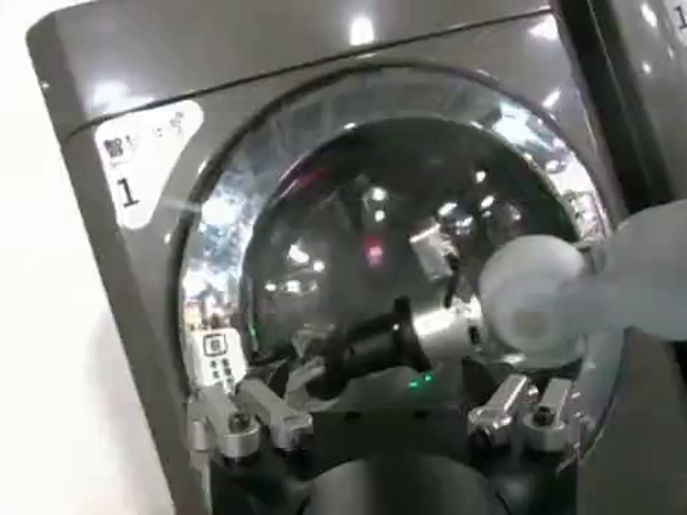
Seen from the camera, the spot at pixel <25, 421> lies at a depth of 547 mm.
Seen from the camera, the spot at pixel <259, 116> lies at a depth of 527 mm.
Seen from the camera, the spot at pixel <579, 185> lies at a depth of 579 mm.
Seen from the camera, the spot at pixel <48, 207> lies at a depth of 556 mm.
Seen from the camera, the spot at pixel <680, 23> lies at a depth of 637 mm.
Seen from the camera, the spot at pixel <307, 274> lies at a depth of 546 mm.
